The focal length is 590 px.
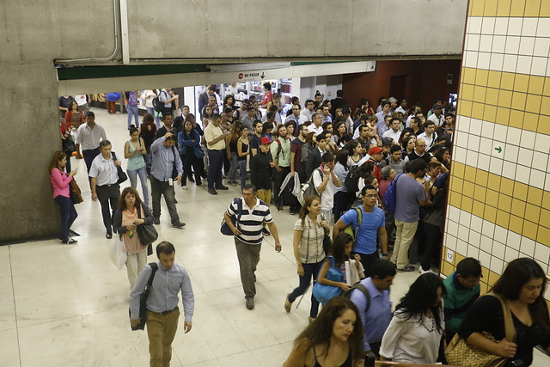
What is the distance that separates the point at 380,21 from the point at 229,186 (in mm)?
4665

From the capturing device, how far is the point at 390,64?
1878 centimetres

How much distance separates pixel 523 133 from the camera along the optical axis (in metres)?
6.52

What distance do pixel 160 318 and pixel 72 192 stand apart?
15.2 feet

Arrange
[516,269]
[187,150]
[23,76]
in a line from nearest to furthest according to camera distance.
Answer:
[516,269], [23,76], [187,150]

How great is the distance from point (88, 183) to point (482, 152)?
8843 millimetres

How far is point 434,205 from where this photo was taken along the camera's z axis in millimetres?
8164

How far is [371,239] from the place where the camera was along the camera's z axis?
6930 mm

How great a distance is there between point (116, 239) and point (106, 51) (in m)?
3.56

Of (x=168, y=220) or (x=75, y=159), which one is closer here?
(x=168, y=220)

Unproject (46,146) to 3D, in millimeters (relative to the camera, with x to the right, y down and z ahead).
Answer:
(-3581, -580, 9188)

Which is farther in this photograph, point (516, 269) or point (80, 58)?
point (80, 58)

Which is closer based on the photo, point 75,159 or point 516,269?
point 516,269

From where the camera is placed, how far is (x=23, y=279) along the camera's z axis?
8.13 m

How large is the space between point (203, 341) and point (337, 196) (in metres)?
3.98

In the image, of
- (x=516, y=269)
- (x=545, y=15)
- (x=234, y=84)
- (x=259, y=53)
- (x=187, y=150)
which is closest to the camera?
(x=516, y=269)

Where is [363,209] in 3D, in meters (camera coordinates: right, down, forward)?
(1.05, 0.30, 6.91)

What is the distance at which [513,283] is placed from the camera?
404 centimetres

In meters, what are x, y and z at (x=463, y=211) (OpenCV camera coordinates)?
(2.41, 0.36, 7.47)

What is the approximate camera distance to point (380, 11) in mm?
11414

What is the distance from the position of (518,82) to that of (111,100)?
17.5 m

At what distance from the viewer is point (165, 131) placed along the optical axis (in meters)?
11.6

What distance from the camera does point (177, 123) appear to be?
13469 mm
